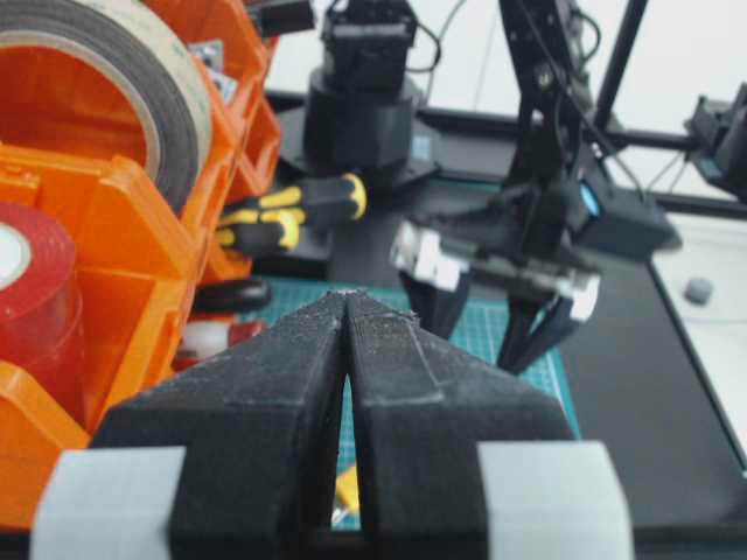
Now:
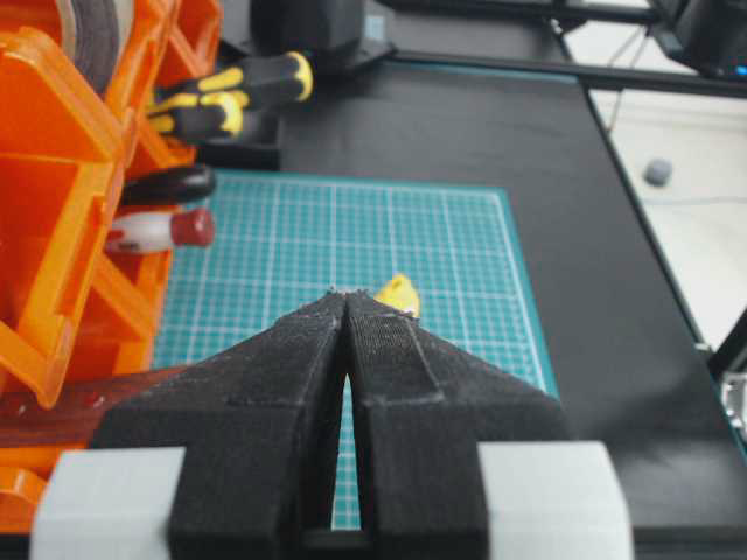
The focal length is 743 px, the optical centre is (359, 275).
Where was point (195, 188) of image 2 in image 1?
[252, 299]
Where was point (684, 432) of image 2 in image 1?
out of view
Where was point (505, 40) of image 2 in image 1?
hidden
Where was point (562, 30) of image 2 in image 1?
[602, 154]
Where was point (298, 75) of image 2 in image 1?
[353, 195]
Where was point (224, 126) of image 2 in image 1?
[282, 241]
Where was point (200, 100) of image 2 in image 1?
[260, 217]
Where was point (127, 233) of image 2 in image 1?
[186, 341]
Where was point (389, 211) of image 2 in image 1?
hidden
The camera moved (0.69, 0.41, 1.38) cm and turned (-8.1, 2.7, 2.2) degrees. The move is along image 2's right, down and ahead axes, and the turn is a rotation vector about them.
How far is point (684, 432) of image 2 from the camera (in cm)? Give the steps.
Match in image 1: out of view, so can't triangulate
Depth by eye ≈ 50.7 cm
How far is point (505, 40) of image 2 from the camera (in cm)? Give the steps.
Match in image 1: hidden, so can't triangulate
Depth by eye ≈ 89.1 cm
